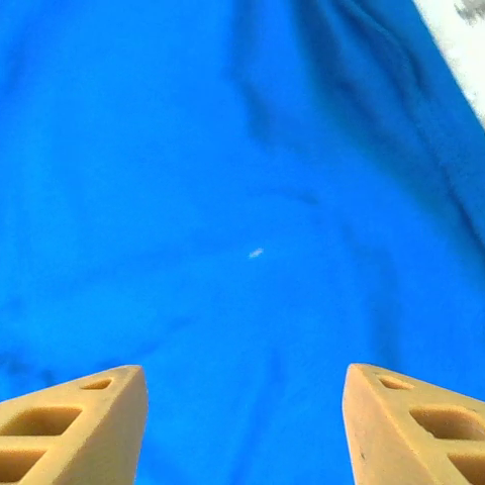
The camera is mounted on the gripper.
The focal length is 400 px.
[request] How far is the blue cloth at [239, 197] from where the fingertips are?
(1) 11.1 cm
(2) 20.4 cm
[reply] (1)
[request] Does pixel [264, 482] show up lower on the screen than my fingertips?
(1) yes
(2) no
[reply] (1)
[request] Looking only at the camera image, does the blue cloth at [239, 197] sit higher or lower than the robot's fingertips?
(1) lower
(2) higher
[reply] (2)
